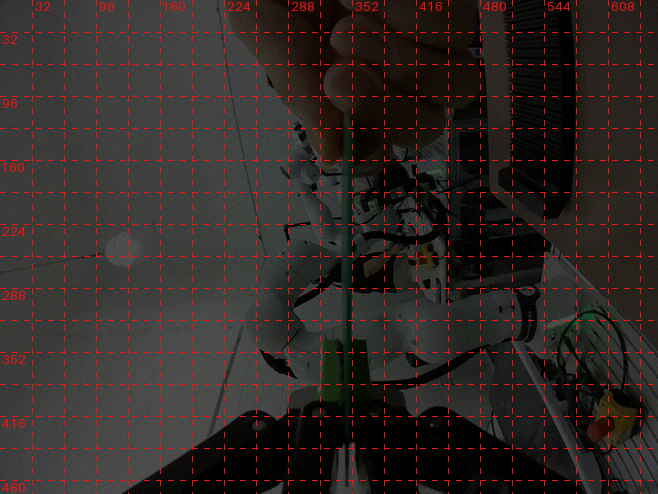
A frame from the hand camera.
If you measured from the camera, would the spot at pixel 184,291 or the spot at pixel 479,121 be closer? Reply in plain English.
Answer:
For the spot at pixel 184,291 versus the spot at pixel 479,121, closer to the camera is the spot at pixel 479,121.
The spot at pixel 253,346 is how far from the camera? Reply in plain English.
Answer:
From the look of it, the spot at pixel 253,346 is 388 cm from the camera.
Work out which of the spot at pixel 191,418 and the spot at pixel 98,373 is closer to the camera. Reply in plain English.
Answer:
Comparing how far the spot at pixel 191,418 and the spot at pixel 98,373 are from the camera, the nearer is the spot at pixel 191,418.
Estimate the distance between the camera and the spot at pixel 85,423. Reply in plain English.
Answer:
The image puts the spot at pixel 85,423 at a depth of 296 cm.
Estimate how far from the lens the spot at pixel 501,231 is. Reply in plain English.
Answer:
The spot at pixel 501,231 sits 200 cm from the camera.
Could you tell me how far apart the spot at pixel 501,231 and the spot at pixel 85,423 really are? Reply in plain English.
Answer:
Between the spot at pixel 501,231 and the spot at pixel 85,423, the distance is 403 cm.
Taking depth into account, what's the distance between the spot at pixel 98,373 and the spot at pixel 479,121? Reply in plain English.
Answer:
The Euclidean distance from the spot at pixel 98,373 to the spot at pixel 479,121 measures 441 cm.
